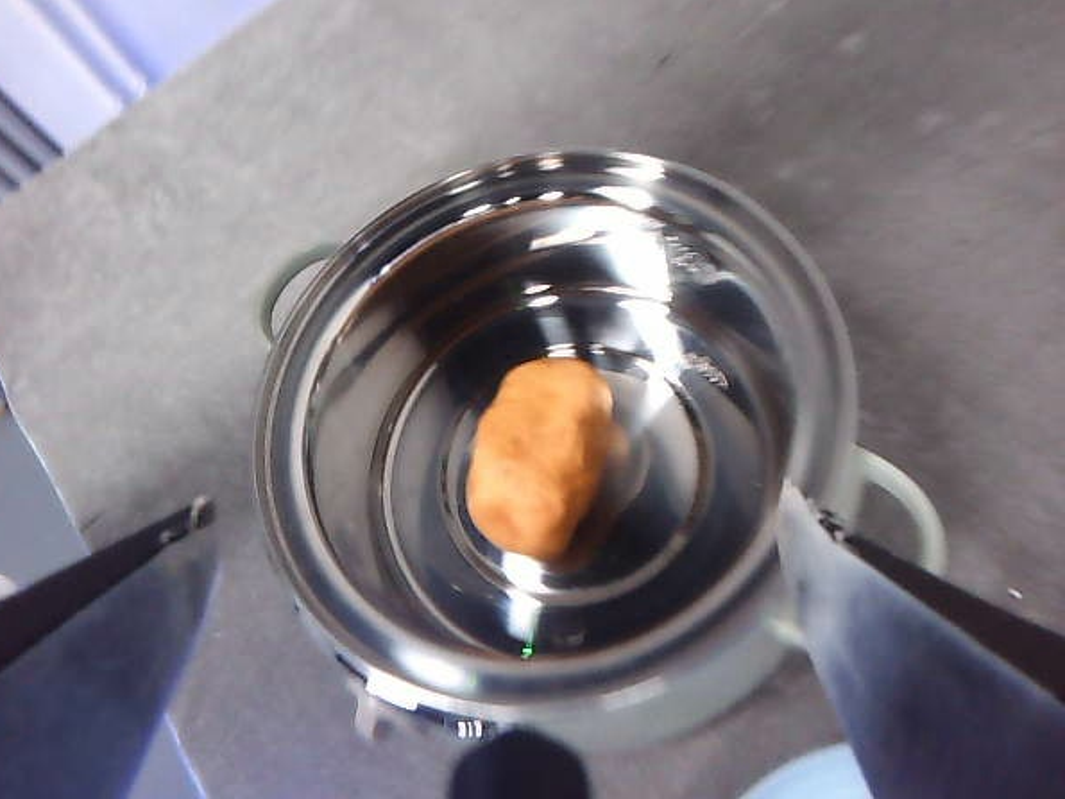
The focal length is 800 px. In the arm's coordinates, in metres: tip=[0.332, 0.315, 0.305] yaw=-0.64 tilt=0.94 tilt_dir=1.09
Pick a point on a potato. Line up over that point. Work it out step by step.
Potato: at (546, 432)
Spot straight below the gripper: (601, 694)
Error right in the picture ≈ -0.020 m
Error up in the picture ≈ 0.110 m
Picture right, in the arm's axes = (cos(yaw), sin(yaw)) = (cos(-0.64), sin(-0.64)) = (0.802, -0.597)
Picture up, in the arm's axes = (-sin(yaw), cos(yaw)) = (0.597, 0.802)
Move = error right * picture right + error up * picture up = -0.020 * (0.802, -0.597) + 0.110 * (0.597, 0.802) = (0.050, 0.100) m
Goal = tip + move = (0.332, 0.315) + (0.050, 0.100) = (0.382, 0.415) m
Distance to move = sqrt(0.050^2 + 0.100^2) = 0.112 m
Lined up before the move (within 0.02 m)? 0.112 >= 0.02, so no
